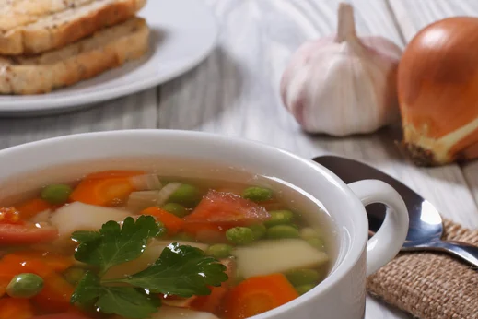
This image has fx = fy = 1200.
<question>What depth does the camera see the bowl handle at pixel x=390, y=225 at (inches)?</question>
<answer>roughly 14.1 inches</answer>
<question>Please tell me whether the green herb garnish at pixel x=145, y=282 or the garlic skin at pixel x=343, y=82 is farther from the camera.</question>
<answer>the garlic skin</answer>
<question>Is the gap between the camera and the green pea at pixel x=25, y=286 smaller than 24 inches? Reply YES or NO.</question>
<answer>YES</answer>
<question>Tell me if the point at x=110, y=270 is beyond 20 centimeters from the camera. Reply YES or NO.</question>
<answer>YES</answer>
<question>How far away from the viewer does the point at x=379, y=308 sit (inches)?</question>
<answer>roughly 16.9 inches</answer>
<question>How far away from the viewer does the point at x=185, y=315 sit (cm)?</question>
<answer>roughly 30.4 centimeters</answer>
